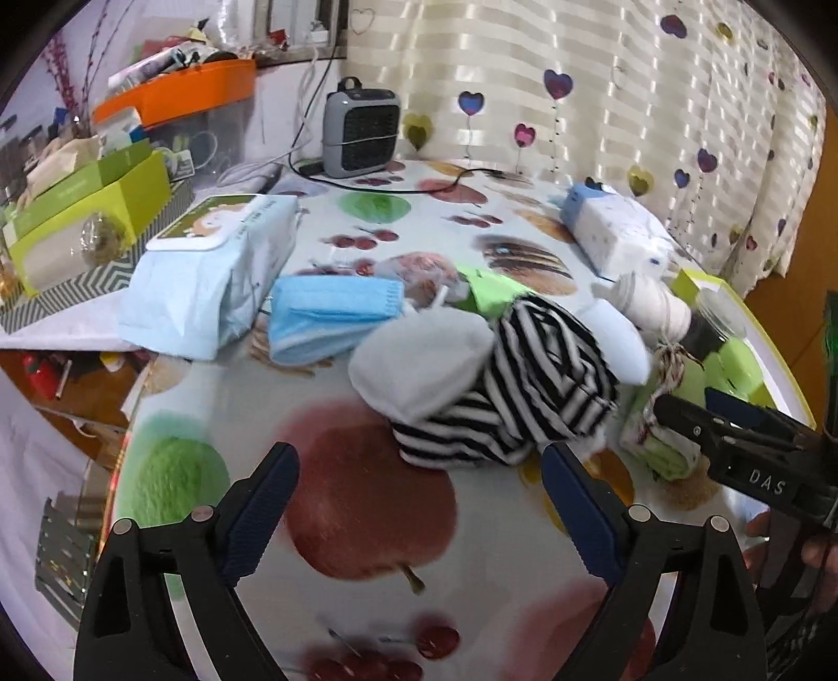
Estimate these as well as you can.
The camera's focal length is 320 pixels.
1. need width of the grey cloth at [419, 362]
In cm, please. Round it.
I'd say 7 centimetres.
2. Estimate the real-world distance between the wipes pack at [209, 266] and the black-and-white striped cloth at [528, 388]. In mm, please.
It's about 177 millimetres.
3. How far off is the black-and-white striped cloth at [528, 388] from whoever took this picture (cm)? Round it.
Depth: 14 centimetres.
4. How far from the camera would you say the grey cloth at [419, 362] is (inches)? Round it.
It's about 6 inches away.
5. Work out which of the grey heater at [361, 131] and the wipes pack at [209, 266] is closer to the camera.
It's the wipes pack.
